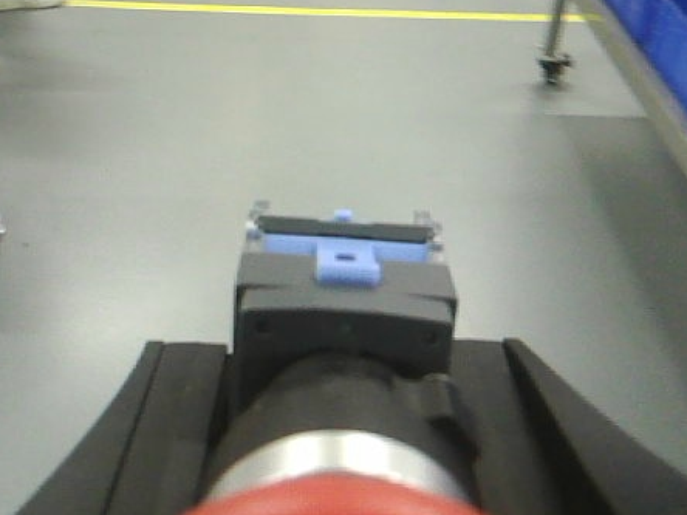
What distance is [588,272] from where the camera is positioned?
1770 millimetres

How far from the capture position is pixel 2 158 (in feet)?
6.543

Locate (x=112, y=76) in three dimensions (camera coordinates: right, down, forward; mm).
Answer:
(-719, -563, 2337)

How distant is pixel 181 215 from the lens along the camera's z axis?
1850mm

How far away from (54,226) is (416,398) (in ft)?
6.024

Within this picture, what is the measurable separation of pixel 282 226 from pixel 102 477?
0.172 ft

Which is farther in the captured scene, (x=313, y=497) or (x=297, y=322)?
(x=297, y=322)

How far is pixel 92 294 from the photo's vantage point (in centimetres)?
164.1

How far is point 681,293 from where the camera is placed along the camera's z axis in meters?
1.729

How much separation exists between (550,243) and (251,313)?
5.929ft

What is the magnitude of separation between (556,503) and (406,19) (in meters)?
2.820

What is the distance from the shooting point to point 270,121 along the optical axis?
2188 mm

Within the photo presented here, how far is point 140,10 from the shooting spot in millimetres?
2714

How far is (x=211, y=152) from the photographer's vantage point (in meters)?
2.055

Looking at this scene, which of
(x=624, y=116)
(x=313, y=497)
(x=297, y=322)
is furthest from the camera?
(x=624, y=116)

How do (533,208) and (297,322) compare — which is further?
(533,208)

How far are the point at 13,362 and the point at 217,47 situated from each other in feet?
4.532

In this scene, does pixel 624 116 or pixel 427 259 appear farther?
pixel 624 116

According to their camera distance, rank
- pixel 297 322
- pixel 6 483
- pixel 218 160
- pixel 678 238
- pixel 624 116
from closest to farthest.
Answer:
pixel 297 322
pixel 6 483
pixel 678 238
pixel 218 160
pixel 624 116

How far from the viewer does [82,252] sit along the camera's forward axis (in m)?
1.737

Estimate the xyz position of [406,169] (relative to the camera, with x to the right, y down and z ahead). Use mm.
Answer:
(167, -237, 2045)

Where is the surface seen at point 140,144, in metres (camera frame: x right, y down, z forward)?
(-0.557, -0.309, 2.070)

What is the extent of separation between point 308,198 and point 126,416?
1837 millimetres
